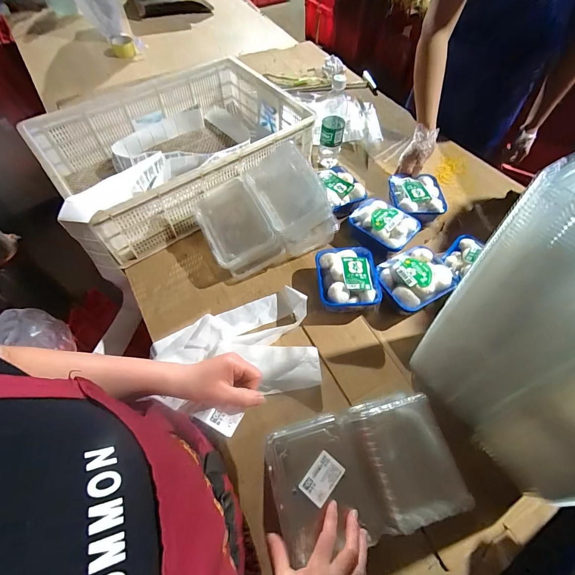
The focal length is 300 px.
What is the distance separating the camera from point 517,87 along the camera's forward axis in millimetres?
903

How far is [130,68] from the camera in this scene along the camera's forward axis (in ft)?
3.861

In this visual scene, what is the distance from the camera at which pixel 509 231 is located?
0.305 metres

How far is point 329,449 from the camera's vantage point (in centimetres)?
45.5

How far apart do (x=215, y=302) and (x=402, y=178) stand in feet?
1.916

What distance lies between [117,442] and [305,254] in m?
0.578

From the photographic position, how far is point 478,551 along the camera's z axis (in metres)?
0.456

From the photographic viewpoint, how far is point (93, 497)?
17.7 cm

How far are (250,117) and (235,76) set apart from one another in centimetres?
11.7

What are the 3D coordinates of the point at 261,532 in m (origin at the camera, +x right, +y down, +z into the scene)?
(-0.038, 0.351, 0.435)

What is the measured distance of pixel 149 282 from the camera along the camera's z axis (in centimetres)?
68.0

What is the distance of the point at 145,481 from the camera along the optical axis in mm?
203

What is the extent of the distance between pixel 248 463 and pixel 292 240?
443mm

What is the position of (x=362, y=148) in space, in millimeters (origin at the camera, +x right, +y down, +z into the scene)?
(243, -446, 975)

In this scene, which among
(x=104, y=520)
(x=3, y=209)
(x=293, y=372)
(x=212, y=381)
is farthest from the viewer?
(x=3, y=209)

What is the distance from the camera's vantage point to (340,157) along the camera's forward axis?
92.2cm

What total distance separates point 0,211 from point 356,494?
7.747 feet

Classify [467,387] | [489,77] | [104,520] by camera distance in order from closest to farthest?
1. [104,520]
2. [467,387]
3. [489,77]

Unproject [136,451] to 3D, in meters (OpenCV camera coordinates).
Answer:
(-0.105, 0.114, 0.211)

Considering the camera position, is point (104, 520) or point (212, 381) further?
point (212, 381)

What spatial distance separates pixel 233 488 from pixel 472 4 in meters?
1.158

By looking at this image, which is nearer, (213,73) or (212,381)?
(212,381)

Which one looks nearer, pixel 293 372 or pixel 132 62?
pixel 293 372
